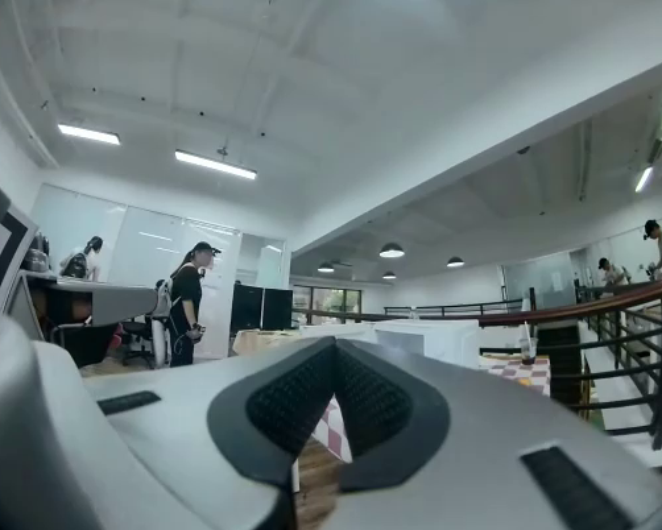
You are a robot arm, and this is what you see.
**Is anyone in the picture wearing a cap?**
Yes, a person in black.

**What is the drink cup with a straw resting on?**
A table with a checkered cloth.

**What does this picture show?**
A wide-angle view past a grey and black gripper into a bright white indoor space with several people, desks, ceiling lights and a curved railing.

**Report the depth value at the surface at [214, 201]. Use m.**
Roughly 3.30m.

